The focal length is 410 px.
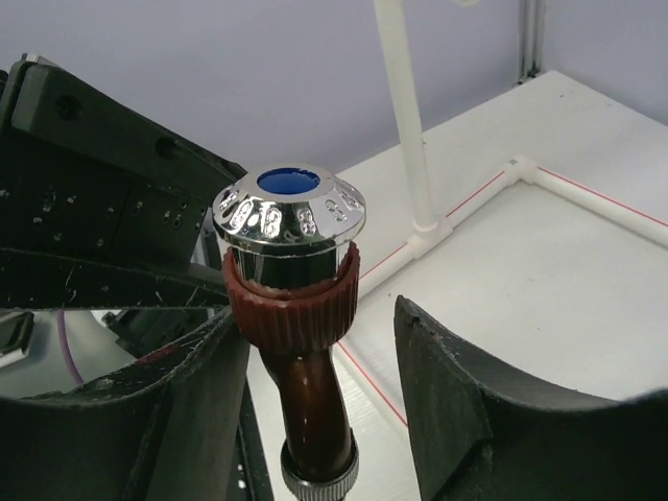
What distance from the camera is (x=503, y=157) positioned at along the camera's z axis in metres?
0.66

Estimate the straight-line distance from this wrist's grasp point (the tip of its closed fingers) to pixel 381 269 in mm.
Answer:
417

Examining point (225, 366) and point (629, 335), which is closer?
point (225, 366)

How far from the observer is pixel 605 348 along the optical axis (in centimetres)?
43.3

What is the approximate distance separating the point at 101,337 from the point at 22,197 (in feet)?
2.06

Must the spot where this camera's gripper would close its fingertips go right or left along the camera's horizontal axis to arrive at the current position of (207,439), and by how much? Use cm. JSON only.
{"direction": "left", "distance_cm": 2.5}

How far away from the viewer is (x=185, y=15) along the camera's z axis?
582mm

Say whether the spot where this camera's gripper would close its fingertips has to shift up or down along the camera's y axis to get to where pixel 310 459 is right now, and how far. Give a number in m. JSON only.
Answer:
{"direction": "down", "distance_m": 0.042}

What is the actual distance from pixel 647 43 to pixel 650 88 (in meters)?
0.06

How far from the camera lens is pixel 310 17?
2.097 ft

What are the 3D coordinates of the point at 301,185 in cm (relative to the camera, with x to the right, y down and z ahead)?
(-0.8, -1.7, 10.1)

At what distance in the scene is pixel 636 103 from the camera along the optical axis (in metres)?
0.64

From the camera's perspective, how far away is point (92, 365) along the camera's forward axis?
2.100 ft

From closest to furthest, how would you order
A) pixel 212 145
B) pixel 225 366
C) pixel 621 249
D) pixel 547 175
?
pixel 225 366 → pixel 621 249 → pixel 547 175 → pixel 212 145

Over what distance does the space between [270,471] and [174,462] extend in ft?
1.44

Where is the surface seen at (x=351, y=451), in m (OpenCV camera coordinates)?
(0.005, 0.063, 0.129)

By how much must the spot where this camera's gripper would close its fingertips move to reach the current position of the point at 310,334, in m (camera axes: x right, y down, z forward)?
(-0.002, 0.000, -0.044)

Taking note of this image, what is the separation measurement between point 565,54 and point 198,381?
869mm

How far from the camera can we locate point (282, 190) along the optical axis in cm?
9.9

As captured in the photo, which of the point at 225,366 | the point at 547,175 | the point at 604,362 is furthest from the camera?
the point at 547,175

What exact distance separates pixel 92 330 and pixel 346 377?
46.9cm

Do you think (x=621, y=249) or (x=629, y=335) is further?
(x=621, y=249)

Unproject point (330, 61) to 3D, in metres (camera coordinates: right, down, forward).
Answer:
(-0.006, -0.329, 0.694)

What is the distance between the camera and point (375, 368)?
49.7 cm

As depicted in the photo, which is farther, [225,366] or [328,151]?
[328,151]

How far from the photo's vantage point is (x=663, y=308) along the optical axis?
441mm

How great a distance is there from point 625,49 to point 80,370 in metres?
0.98
